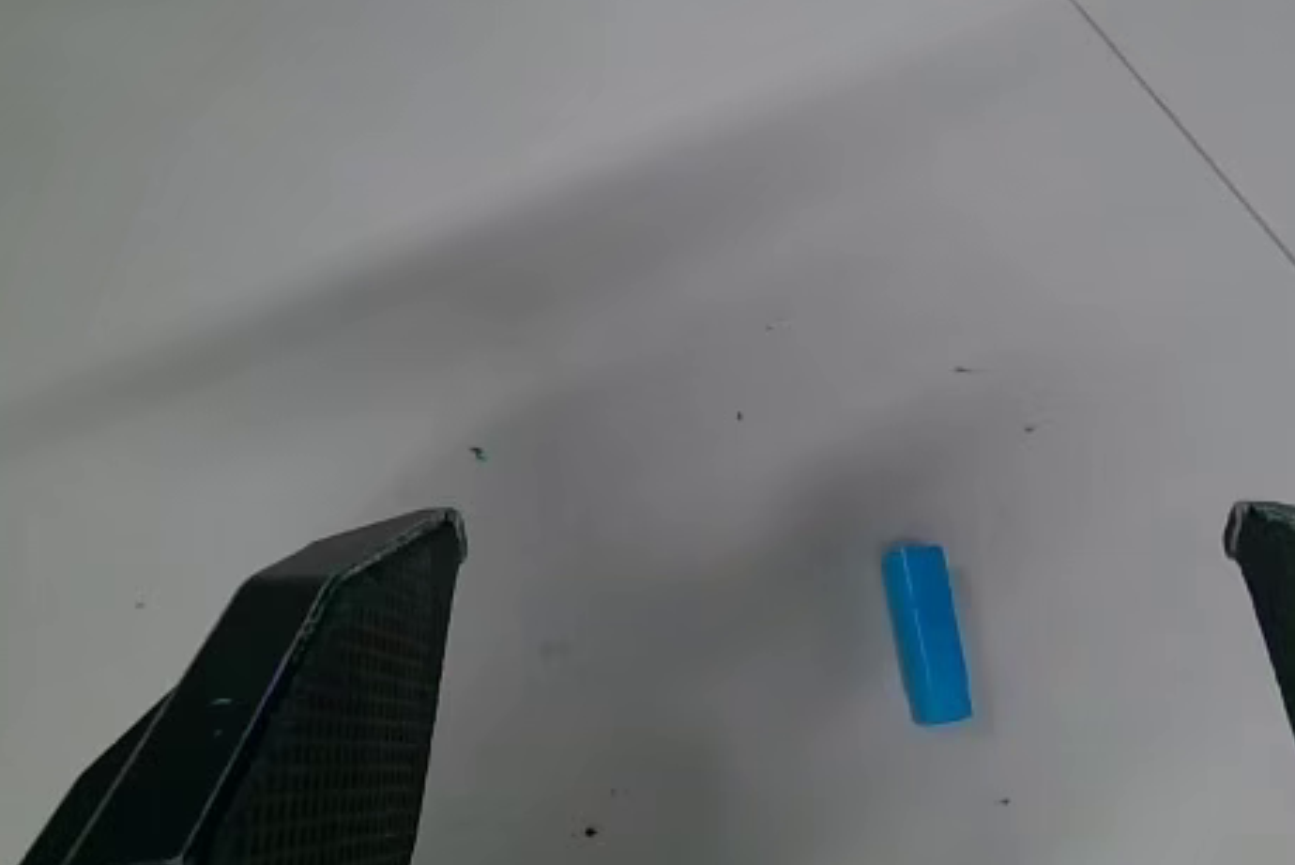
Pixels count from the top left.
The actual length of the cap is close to 3.2 centimetres.
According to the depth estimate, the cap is 18.9 centimetres from the camera.
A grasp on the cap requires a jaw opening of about 1.2 centimetres.
